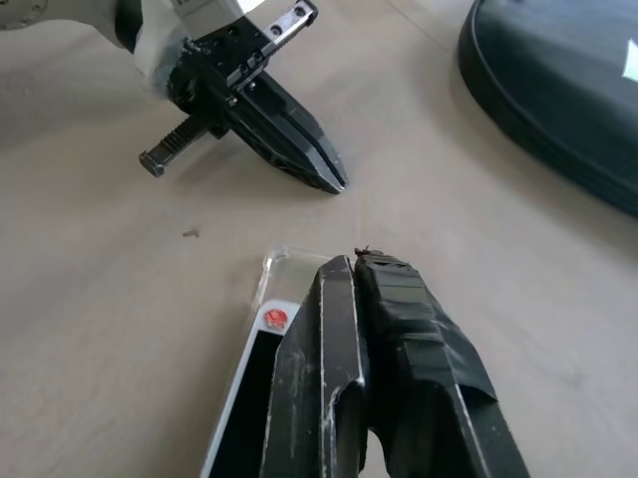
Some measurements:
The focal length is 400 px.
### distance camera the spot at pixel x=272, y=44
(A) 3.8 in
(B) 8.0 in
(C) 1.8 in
(B)

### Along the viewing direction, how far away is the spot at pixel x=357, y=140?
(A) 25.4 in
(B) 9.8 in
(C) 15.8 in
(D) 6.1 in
(B)

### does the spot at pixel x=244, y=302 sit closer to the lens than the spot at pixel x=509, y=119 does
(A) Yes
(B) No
(A)

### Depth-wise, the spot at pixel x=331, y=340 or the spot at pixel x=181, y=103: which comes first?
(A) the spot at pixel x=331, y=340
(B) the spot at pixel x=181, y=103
(A)

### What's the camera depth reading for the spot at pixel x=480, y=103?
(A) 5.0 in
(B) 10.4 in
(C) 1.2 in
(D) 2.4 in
(B)

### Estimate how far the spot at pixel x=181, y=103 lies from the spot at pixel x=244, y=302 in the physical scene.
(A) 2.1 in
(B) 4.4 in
(B)

